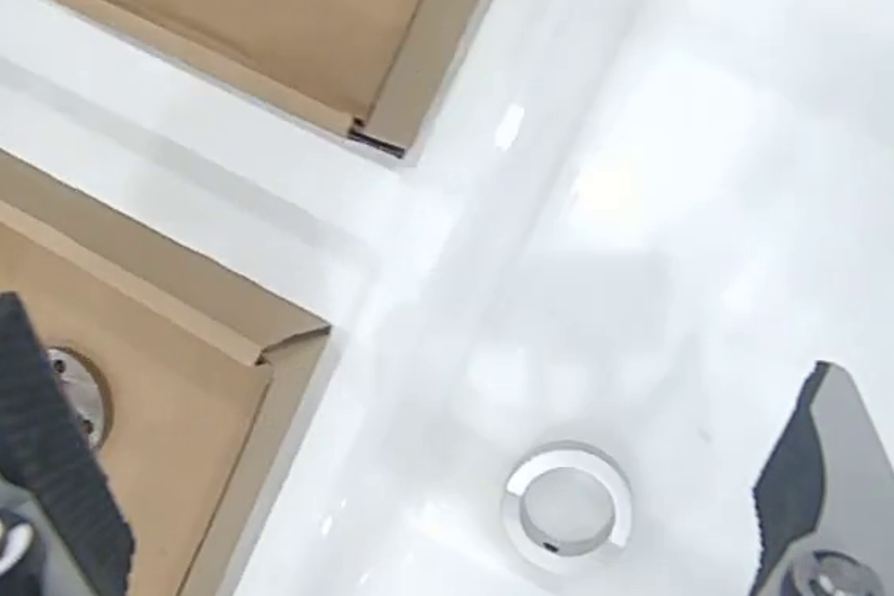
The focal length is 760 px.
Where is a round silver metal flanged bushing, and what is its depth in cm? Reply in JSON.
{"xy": [564, 504], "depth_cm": 29.6}
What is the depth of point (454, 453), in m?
0.307
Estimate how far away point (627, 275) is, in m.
0.283
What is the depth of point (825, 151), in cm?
26.2
